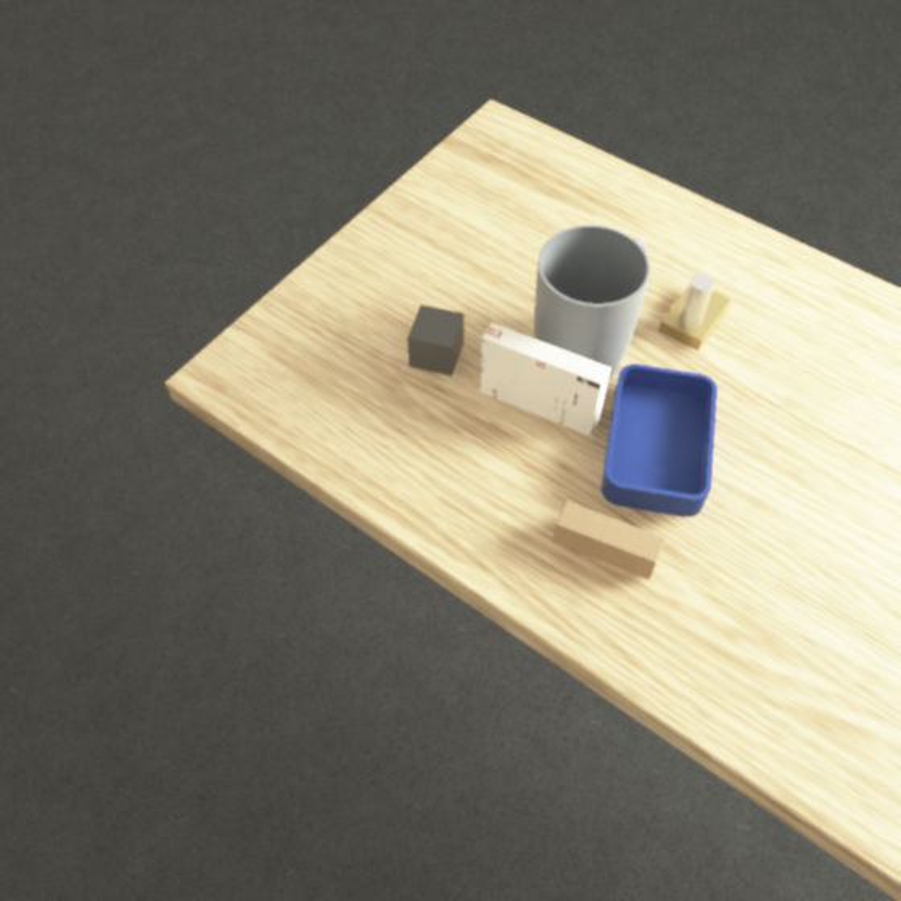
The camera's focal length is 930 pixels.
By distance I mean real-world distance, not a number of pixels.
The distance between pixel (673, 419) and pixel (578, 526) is 16.2 cm.
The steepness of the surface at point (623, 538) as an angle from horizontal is 0 degrees.
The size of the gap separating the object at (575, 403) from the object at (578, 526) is 9.0 cm.
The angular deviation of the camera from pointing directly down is 33 degrees.
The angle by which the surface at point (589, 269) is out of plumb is 2 degrees.
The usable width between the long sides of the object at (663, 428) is 8.0 cm.
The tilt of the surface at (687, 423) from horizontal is 0 degrees.
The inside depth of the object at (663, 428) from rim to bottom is 2.6 cm.
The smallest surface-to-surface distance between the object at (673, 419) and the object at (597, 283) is 0.8 cm.
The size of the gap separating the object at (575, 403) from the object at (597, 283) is 1.7 cm.
